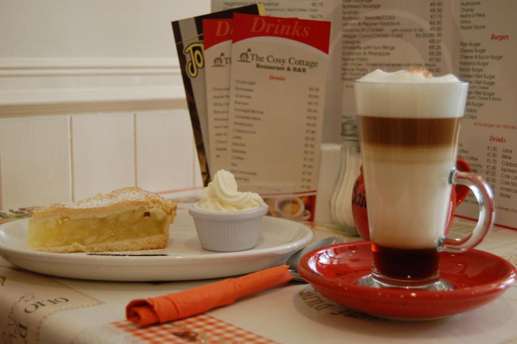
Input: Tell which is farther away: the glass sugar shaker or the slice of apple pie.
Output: glass sugar shaker
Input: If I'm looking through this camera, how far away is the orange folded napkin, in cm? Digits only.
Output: 68.4
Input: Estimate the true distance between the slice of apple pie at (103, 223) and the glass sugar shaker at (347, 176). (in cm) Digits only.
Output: 25.0
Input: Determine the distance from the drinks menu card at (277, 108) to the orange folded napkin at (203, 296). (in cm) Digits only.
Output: 33.2
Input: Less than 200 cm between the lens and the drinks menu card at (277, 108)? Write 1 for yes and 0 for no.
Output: 1
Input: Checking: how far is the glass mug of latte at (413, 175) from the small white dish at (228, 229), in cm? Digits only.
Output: 19.5
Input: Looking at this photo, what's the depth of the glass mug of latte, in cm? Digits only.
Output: 67.9
